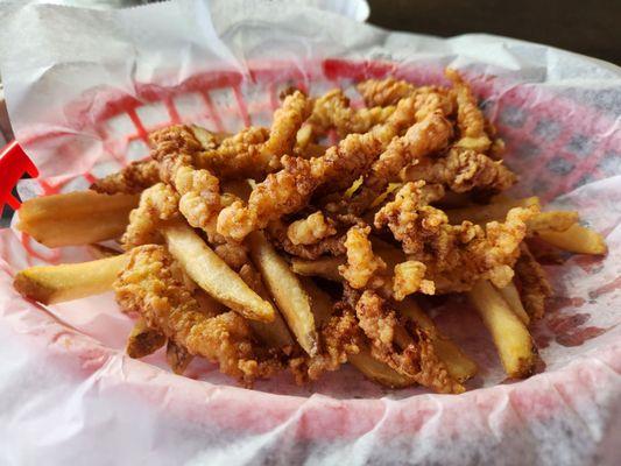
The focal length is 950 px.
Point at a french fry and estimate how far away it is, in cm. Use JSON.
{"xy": [286, 291], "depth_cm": 30.1}
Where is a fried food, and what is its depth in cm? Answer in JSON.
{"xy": [304, 228], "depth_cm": 29.7}
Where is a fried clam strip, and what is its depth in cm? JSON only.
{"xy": [311, 177], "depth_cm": 30.2}
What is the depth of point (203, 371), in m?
0.317
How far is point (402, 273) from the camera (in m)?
0.293
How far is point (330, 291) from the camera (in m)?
0.324
